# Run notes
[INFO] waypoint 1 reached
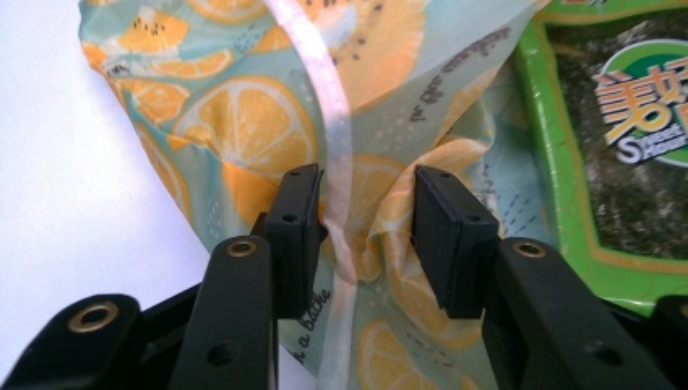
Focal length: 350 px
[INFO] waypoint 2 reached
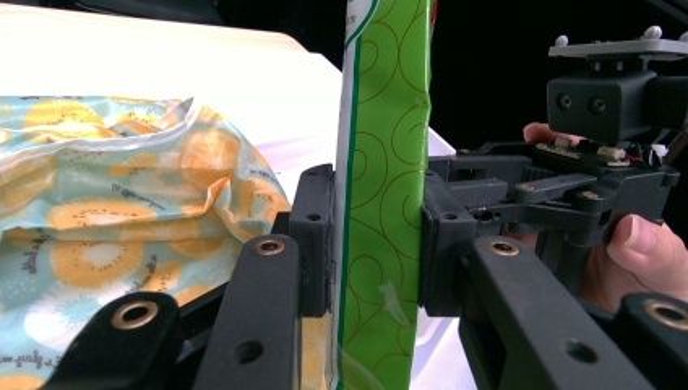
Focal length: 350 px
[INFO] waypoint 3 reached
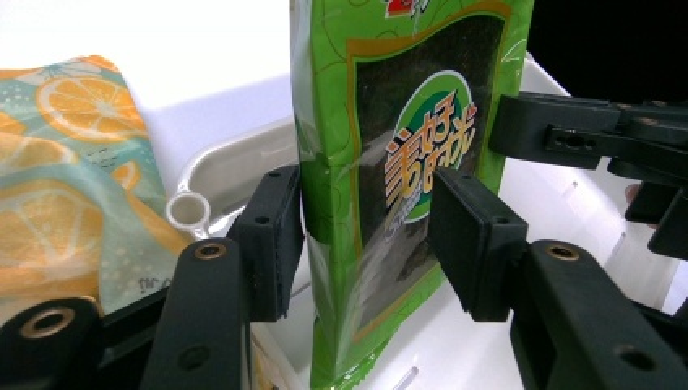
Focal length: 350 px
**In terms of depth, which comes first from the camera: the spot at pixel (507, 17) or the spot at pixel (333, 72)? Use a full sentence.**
Of the spot at pixel (507, 17) and the spot at pixel (333, 72), the shallower in depth is the spot at pixel (333, 72).

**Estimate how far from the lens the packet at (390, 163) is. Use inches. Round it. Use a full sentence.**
The depth of the packet at (390, 163) is 4 in.

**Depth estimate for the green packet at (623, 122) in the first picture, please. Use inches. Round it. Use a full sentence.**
Judging by eye, the green packet at (623, 122) in the first picture is 5 in from the camera.

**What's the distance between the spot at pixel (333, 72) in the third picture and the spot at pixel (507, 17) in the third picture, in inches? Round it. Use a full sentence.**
As the crow flies, the spot at pixel (333, 72) in the third picture to the spot at pixel (507, 17) in the third picture is 3 in.

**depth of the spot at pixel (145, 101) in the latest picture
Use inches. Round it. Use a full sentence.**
The picture puts the spot at pixel (145, 101) in the latest picture at a depth of 8 in.

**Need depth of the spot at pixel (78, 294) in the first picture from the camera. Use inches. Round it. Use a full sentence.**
The distance from the camera to the spot at pixel (78, 294) in the first picture is 5 in.

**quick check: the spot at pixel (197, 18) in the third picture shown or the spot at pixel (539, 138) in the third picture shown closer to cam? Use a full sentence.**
For the spot at pixel (197, 18) in the third picture shown versus the spot at pixel (539, 138) in the third picture shown, closer to the camera is the spot at pixel (539, 138) in the third picture shown.

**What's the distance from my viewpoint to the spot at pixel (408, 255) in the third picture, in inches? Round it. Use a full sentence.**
The camera depth at the spot at pixel (408, 255) in the third picture is 5 in.

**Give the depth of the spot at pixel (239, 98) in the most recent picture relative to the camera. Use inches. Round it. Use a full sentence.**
The distance from the camera to the spot at pixel (239, 98) in the most recent picture is 9 in.

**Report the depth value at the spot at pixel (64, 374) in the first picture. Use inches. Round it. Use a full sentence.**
Seen from the camera, the spot at pixel (64, 374) in the first picture lies at a depth of 2 in.

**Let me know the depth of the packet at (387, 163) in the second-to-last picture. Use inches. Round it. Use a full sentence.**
The packet at (387, 163) in the second-to-last picture is at a depth of 3 in.

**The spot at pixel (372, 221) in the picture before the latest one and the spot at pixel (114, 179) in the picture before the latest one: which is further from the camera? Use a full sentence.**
As for the spot at pixel (372, 221) in the picture before the latest one and the spot at pixel (114, 179) in the picture before the latest one, the farther away is the spot at pixel (114, 179) in the picture before the latest one.

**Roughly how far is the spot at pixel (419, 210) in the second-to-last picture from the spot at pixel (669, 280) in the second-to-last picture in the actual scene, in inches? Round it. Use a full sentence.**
The estimated distance from the spot at pixel (669, 280) in the second-to-last picture to the spot at pixel (419, 210) in the second-to-last picture is 6 in.

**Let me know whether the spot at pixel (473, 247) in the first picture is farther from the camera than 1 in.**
Yes.

